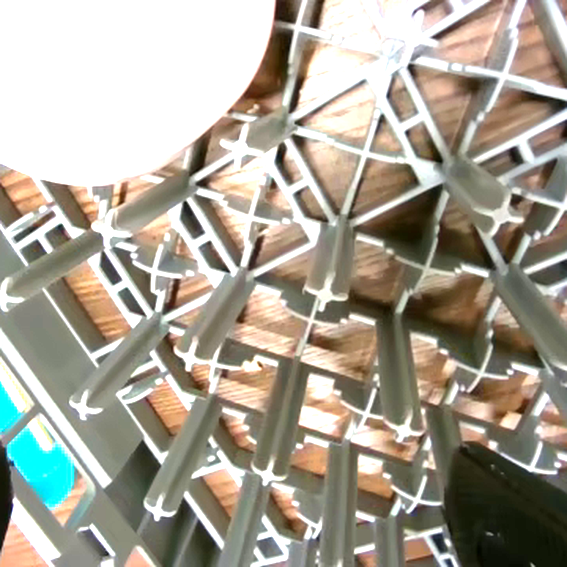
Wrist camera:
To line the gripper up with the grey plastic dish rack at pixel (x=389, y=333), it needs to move 0.070 m right.
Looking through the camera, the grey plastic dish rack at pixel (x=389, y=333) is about 0.223 m away.
